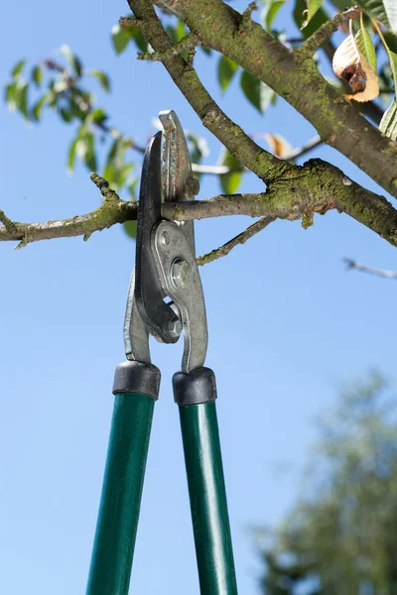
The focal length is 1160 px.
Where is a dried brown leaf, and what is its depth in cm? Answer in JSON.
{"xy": [355, 71], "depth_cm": 93.1}
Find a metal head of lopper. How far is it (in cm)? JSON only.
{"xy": [166, 257], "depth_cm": 91.5}
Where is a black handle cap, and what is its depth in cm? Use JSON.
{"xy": [137, 379], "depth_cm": 87.3}
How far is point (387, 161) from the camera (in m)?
0.859
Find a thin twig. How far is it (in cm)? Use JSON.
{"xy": [234, 241], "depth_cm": 92.9}
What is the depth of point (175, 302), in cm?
93.3
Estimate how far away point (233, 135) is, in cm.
88.8
